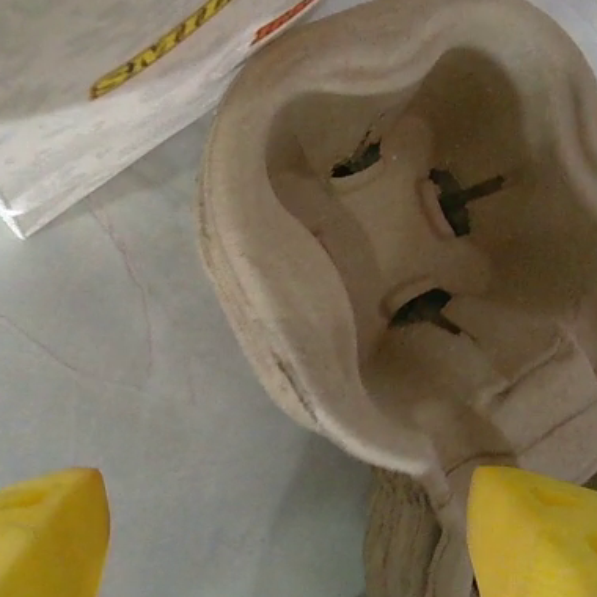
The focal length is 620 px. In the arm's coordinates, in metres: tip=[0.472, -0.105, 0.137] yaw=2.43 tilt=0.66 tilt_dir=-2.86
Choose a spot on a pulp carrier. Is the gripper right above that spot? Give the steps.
Pulp carrier: at (417, 205)
Where the gripper would land: (145, 407)
Offset right in the image: about 0.073 m
Offset up in the image: about 0.061 m
Image right, in the arm's axes = (cos(yaw), sin(yaw)) = (cos(2.43), sin(2.43)) = (-0.757, 0.653)
Image up, in the arm's axes = (-sin(yaw), cos(yaw)) = (-0.653, -0.757)
Move = offset right * image right + offset up * image up = 0.073 * (-0.757, 0.653) + 0.061 * (-0.653, -0.757) = (-0.095, 0.001) m
Target = tip + move = (0.472, -0.105) + (-0.095, 0.001) = (0.377, -0.104) m
Distance to move = sqrt((-0.095)^2 + 0.001^2) = 0.095 m
Lined up (within 0.02 m)? 0.095 >= 0.02, so no
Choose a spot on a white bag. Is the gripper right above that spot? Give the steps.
White bag: at (24, 32)
Where the gripper would land: (145, 407)
Offset right in the image: about -0.039 m
Offset up in the image: about 0.054 m
Image right, in the arm's axes = (cos(yaw), sin(yaw)) = (cos(2.43), sin(2.43)) = (-0.757, 0.653)
Image up, in the arm's axes = (-sin(yaw), cos(yaw)) = (-0.653, -0.757)
Move = offset right * image right + offset up * image up = -0.039 * (-0.757, 0.653) + 0.054 * (-0.653, -0.757) = (-0.006, -0.066) m
Target = tip + move = (0.472, -0.105) + (-0.006, -0.066) = (0.466, -0.171) m
Distance to move = sqrt((-0.006)^2 + (-0.066)^2) = 0.066 m
Lined up (within 0.02 m)? 0.066 >= 0.02, so no
